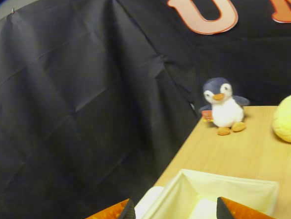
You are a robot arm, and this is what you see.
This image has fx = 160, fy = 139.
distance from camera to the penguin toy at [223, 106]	20.2in
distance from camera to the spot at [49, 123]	26.1in
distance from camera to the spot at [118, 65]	34.6in
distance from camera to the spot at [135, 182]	34.3in
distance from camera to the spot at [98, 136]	30.8in
